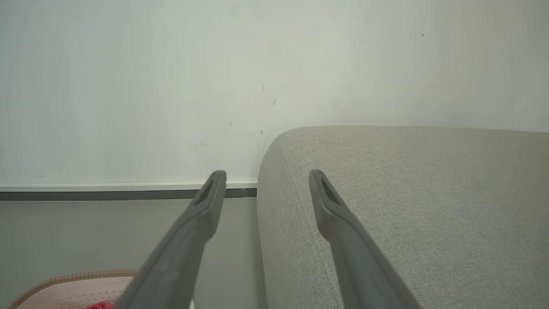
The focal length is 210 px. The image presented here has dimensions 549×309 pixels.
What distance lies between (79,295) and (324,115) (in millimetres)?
690

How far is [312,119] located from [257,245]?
15.73 inches

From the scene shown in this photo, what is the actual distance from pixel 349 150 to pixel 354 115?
31.6cm

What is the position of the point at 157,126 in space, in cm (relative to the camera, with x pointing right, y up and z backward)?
(-32.1, 12.4, -55.9)

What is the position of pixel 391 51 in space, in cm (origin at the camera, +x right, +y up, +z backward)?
(31.3, 32.0, -53.4)

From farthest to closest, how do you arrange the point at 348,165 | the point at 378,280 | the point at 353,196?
the point at 348,165 → the point at 353,196 → the point at 378,280

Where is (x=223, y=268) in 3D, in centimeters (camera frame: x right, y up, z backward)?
(-13.0, -24.8, -52.7)

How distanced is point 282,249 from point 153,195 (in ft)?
1.865

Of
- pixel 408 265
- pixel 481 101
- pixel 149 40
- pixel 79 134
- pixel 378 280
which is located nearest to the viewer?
pixel 378 280

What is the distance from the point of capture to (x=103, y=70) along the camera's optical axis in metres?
0.468

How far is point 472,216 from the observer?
0.785 ft

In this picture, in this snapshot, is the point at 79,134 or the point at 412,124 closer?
the point at 79,134

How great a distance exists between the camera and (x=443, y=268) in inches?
7.43

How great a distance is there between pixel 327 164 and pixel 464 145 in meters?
0.315

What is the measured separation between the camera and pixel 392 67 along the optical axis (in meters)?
0.558

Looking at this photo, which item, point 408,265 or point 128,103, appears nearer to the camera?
point 408,265

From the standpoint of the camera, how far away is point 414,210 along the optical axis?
0.246m

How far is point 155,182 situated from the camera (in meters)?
0.653

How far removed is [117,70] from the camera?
0.472 m

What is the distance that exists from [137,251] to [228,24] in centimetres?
61.2

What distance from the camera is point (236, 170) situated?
671 mm

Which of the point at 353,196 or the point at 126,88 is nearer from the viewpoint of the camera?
the point at 353,196

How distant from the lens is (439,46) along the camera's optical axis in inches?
21.18
